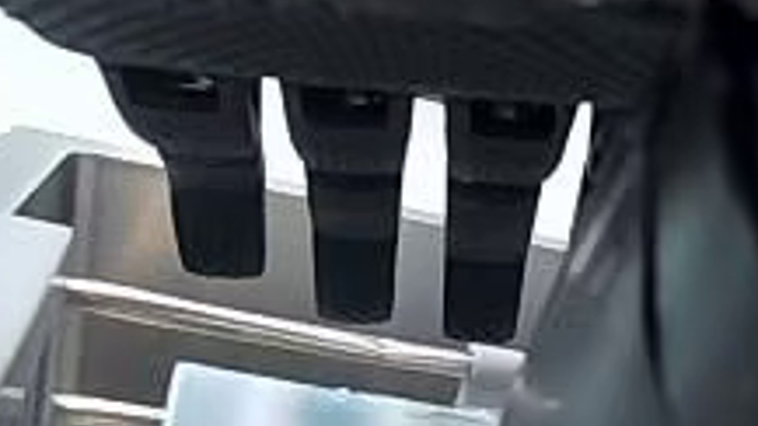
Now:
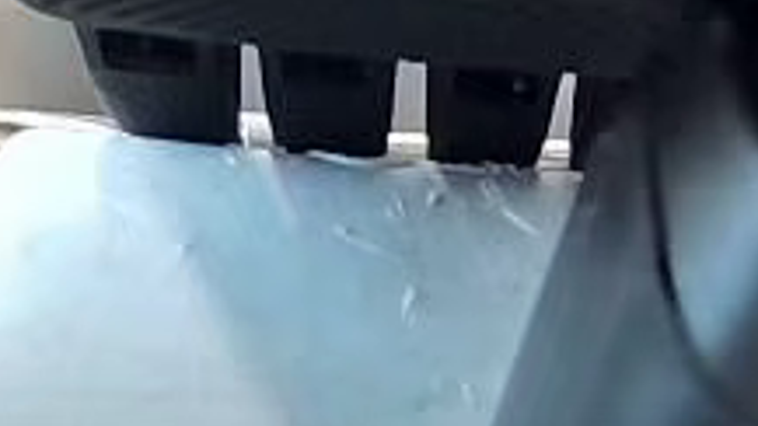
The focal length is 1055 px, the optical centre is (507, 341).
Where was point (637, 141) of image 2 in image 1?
on the gripper
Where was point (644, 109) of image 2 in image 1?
on the gripper
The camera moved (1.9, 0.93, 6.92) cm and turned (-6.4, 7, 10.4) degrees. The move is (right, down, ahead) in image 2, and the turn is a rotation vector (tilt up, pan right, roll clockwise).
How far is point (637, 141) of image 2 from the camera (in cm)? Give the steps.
Same point in image 1: it moves with the camera, so can't triangulate
Depth: about 6.4 cm
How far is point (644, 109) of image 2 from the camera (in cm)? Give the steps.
Same point in image 1: it moves with the camera, so can't triangulate
Depth: about 6.5 cm
